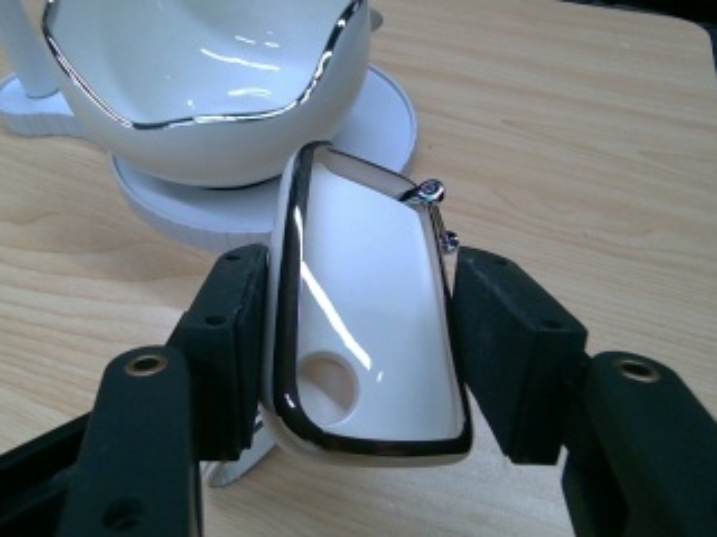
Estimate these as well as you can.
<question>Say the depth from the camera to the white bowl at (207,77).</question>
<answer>I'd say 25 centimetres.</answer>
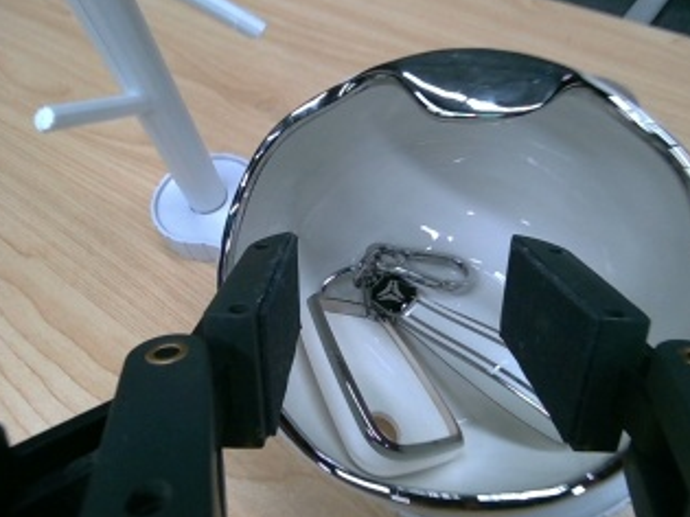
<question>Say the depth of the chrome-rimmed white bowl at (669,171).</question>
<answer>I'd say 12 centimetres.</answer>
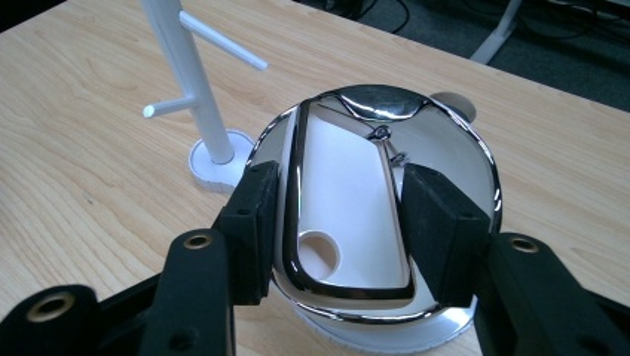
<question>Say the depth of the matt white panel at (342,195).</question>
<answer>I'd say 10 centimetres.</answer>
